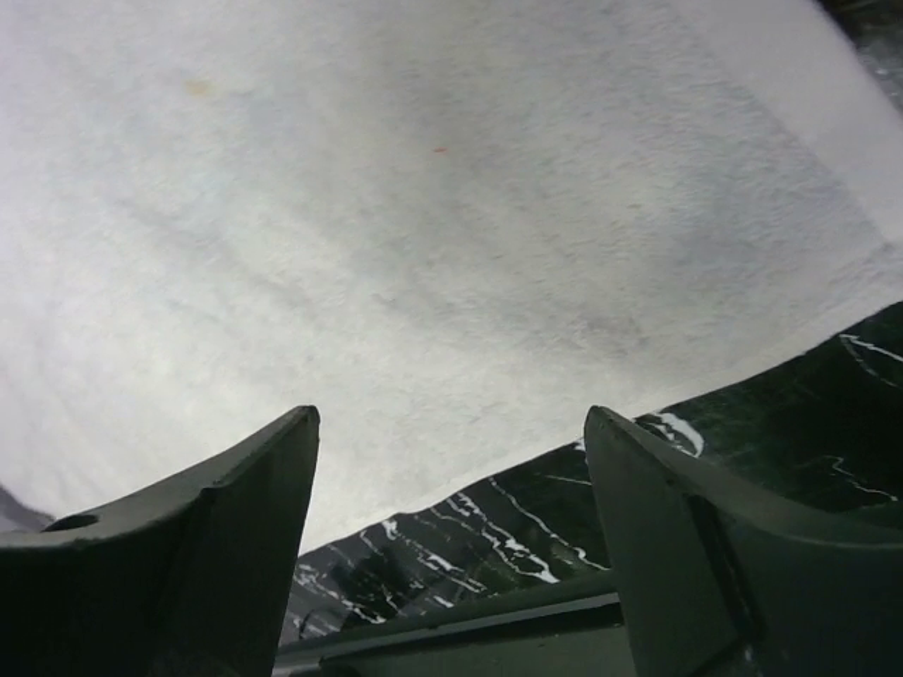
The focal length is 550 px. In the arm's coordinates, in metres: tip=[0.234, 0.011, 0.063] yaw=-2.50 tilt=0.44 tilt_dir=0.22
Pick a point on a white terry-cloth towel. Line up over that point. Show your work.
White terry-cloth towel: pixel (449, 224)
Going straight down, the gripper lands at: (514, 307)
Gap right in the picture ≈ -0.022 m
Gap up in the picture ≈ 0.028 m
Picture right, in the arm's axes = (cos(yaw), sin(yaw)) = (cos(-2.50), sin(-2.50)) = (-0.801, -0.598)
Picture up, in the arm's axes = (-sin(yaw), cos(yaw)) = (0.598, -0.801)
Move = gap right × picture right + gap up × picture up = -0.022 × (-0.801, -0.598) + 0.028 × (0.598, -0.801) = (0.034, -0.009) m
Target = tip + move = (0.234, 0.011) + (0.034, -0.009) = (0.268, 0.002) m
Distance to move = √(0.034² + (-0.009)²) = 0.035 m
Lined up before the move (within 0.02 m)? 0.035 ≥ 0.02, so no
